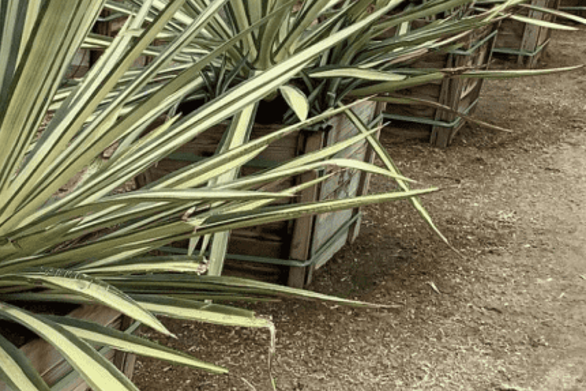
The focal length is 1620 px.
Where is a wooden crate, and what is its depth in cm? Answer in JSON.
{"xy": [301, 233], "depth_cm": 427.6}
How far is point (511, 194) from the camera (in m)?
5.263
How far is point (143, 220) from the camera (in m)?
3.361
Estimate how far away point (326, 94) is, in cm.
434.9
